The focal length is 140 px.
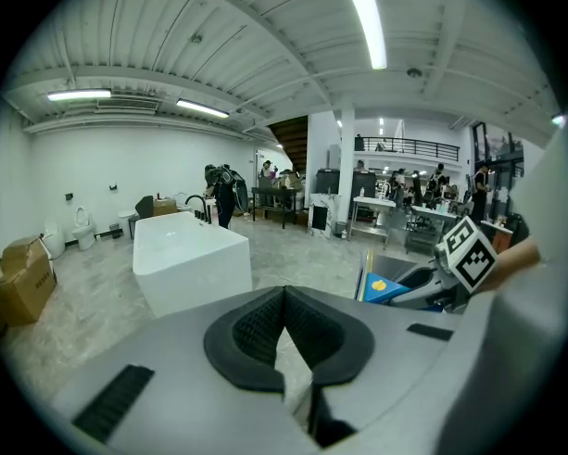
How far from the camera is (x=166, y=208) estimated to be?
2.480m

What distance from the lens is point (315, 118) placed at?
2.798m

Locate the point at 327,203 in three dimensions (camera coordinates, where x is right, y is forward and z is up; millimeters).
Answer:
(763, 2357, 420)

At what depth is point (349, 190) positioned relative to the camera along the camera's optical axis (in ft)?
8.344

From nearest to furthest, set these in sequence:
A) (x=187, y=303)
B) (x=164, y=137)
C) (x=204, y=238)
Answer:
(x=187, y=303) → (x=204, y=238) → (x=164, y=137)

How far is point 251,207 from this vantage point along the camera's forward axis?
153.39 inches

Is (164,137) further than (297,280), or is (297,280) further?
(164,137)

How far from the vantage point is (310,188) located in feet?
10.644

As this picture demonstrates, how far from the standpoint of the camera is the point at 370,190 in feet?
8.364

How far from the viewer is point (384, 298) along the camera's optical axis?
203 millimetres

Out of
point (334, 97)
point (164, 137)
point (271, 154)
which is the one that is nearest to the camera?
point (334, 97)

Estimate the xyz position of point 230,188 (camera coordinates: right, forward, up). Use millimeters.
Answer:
(-754, 1838, 543)

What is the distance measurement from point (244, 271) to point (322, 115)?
13.509 feet

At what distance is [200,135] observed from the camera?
3145 millimetres

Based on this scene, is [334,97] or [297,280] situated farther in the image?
[334,97]

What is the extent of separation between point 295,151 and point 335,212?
2825 millimetres

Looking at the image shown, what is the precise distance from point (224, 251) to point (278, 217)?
8.956ft

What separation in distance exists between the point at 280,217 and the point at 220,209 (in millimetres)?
1830

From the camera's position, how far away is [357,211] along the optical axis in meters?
2.711

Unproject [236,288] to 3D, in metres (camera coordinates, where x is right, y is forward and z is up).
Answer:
(-0.374, 1.037, -0.491)

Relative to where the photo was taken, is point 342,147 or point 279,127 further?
point 279,127

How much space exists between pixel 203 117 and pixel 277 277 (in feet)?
14.443

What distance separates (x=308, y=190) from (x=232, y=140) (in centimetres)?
314.1
